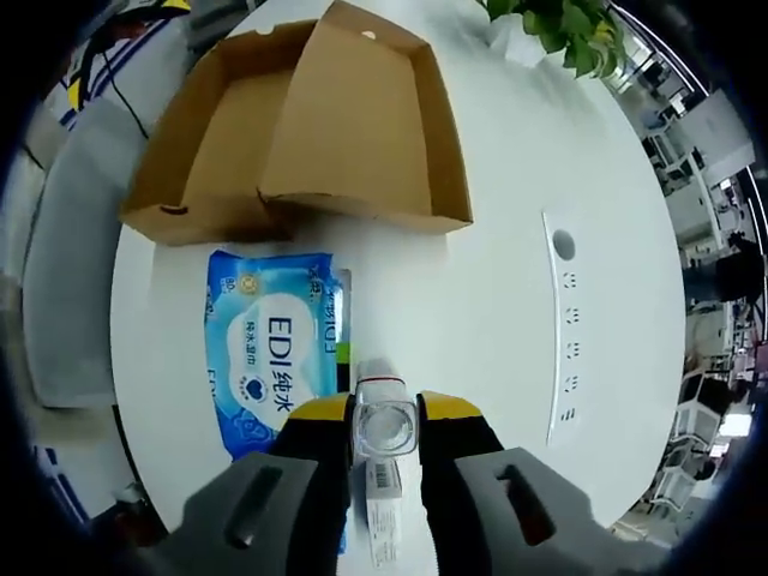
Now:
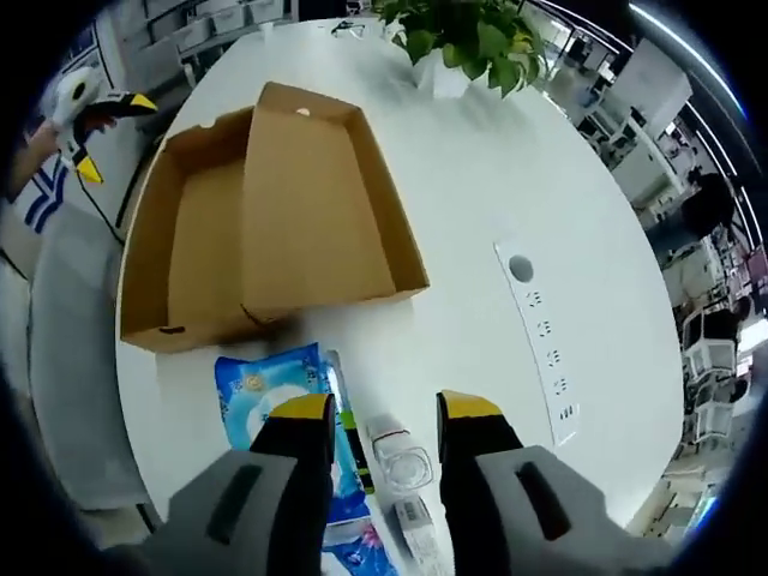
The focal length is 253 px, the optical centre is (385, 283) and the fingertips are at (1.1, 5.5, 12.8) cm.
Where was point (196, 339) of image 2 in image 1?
[200, 229]
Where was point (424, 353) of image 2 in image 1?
[445, 299]
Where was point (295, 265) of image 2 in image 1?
[329, 161]
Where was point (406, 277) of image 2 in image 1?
[447, 206]
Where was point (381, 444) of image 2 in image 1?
[365, 387]
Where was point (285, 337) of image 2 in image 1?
[297, 244]
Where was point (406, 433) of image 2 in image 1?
[399, 382]
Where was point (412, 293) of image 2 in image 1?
[450, 227]
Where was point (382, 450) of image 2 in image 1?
[363, 394]
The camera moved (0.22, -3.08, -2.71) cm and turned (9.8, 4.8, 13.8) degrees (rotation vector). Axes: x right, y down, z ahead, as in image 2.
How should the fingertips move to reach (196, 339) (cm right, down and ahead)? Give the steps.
Match in image 1: (200, 229)
Lens distortion: too large to triangulate
Estimated depth ≈ 18.4 cm
Right of the camera ≈ -17.7 cm
Down from the camera ≈ 5.2 cm
Offset = (right, down, depth) − fingertips = (-17.7, 5.2, 18.4) − (1.1, 5.5, 12.8) = (-18.8, -0.3, 5.6) cm
Would closing now pinch that exact spot? no
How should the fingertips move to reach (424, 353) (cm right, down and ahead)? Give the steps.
Match in image 1: (445, 299)
Lens distortion: too large to triangulate
Estimated depth ≈ 25.4 cm
Right of the camera ≈ 4.1 cm
Down from the camera ≈ 7.3 cm
Offset = (right, down, depth) − fingertips = (4.1, 7.3, 25.4) − (1.1, 5.5, 12.8) = (3.0, 1.8, 12.6) cm
Would closing now pinch that exact spot? no
